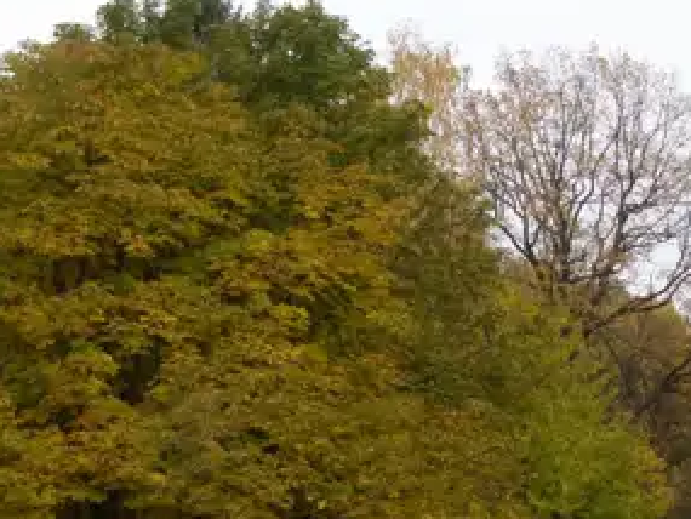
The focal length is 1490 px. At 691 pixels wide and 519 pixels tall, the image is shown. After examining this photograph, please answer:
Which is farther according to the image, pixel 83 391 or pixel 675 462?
pixel 675 462

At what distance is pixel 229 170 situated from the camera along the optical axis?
85.9 feet

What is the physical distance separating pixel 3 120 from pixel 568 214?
2649cm

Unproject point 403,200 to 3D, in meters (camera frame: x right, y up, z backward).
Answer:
(1.21, 1.24, -31.33)

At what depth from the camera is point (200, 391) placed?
2311cm

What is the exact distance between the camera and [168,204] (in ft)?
82.6

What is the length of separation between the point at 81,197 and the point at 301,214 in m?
4.27

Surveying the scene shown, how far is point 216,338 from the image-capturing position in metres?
24.9

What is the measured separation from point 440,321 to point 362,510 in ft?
31.5

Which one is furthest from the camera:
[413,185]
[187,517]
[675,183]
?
[675,183]

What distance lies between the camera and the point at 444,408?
3055 cm

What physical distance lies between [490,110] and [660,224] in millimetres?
6604

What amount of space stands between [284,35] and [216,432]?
42.8 feet

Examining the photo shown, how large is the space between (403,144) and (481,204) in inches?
111

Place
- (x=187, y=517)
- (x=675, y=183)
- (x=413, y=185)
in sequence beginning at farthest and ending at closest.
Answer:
1. (x=675, y=183)
2. (x=413, y=185)
3. (x=187, y=517)

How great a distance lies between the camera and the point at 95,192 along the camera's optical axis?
2488 cm

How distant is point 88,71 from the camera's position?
89.2 feet

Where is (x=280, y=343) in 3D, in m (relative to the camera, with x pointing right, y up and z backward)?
(-1.10, -1.40, -24.84)

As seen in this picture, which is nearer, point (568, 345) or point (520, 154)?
point (568, 345)

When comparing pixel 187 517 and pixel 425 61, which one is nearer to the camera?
pixel 187 517

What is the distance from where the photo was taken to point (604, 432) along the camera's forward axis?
3882 cm

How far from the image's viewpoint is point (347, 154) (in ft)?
106

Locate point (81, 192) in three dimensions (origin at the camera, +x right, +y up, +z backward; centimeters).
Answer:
(-450, 114, -2519)
